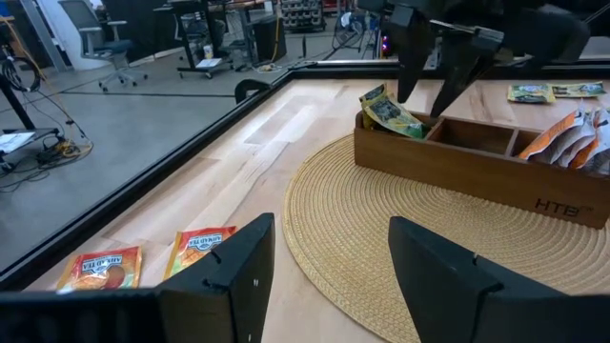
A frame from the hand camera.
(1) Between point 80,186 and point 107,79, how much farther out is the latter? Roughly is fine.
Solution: 2.18 meters
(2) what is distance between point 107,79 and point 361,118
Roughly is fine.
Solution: 4.99 meters
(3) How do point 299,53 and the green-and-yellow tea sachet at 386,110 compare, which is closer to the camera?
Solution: the green-and-yellow tea sachet at 386,110
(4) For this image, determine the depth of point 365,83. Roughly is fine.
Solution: 0.64 meters
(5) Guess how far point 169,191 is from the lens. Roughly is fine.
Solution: 0.38 meters
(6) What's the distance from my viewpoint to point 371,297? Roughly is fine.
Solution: 0.22 meters
